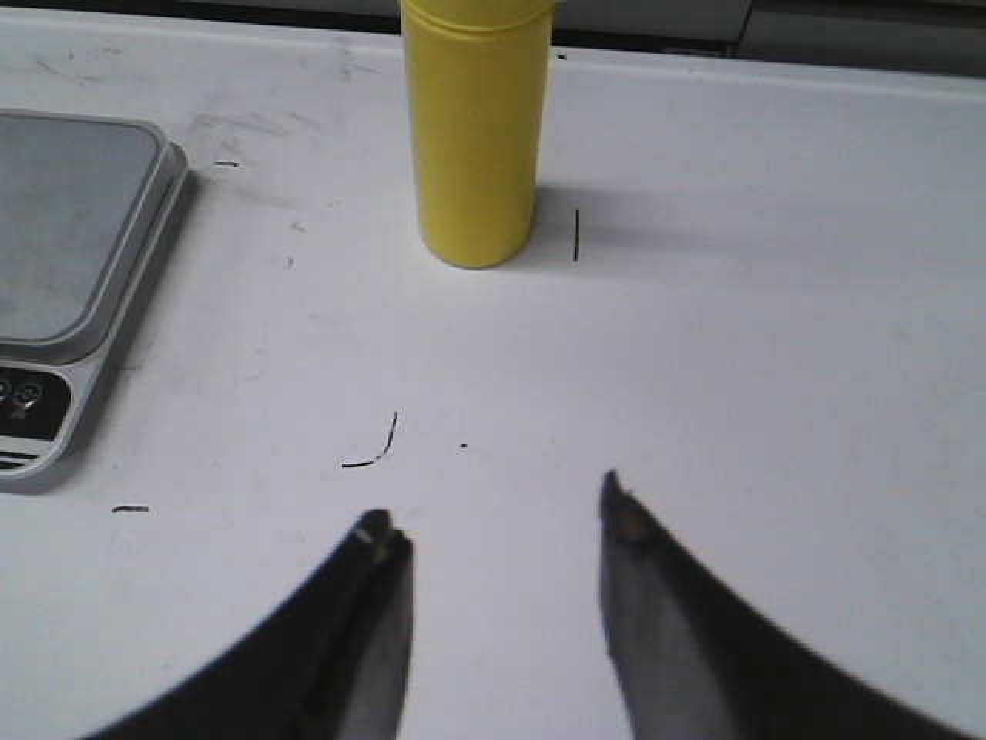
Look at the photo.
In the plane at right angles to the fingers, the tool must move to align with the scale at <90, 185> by 20.5 centimetres left and 1.4 centimetres up.
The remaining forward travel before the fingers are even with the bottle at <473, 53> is 21.0 centimetres.
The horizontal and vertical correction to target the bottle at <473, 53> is 1.0 centimetres left and 7.5 centimetres up.
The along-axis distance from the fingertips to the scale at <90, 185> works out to 29.0 centimetres.
